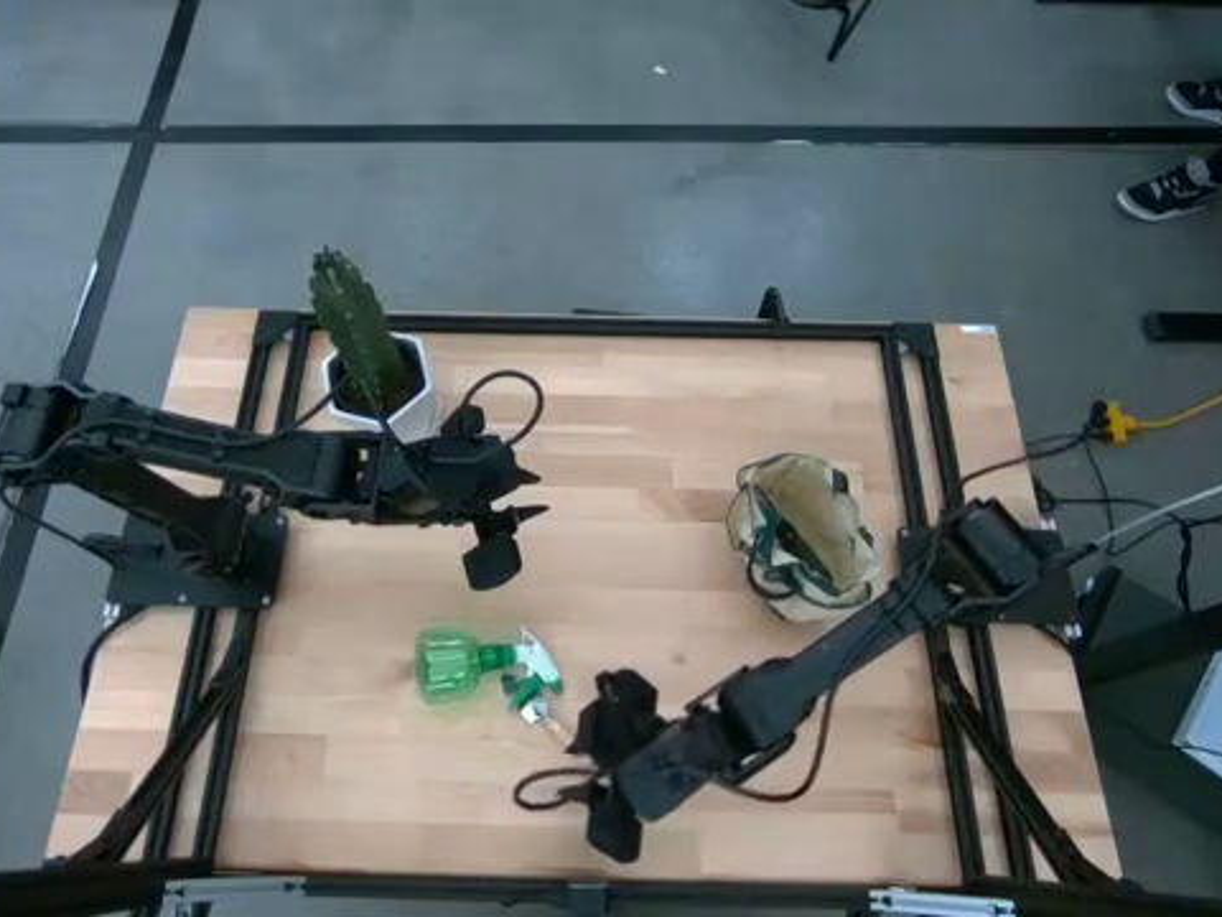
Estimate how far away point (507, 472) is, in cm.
78.4
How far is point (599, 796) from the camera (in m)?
0.803
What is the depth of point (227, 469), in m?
0.707
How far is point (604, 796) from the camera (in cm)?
80.2
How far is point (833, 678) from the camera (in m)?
0.691
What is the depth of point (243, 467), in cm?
70.8
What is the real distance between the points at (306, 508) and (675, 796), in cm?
40.8
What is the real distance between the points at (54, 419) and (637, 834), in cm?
65.4
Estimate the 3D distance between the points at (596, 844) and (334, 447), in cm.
44.1
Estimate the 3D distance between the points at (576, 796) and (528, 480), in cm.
33.3
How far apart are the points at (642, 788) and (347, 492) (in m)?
0.370
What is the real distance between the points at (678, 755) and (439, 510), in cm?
31.8
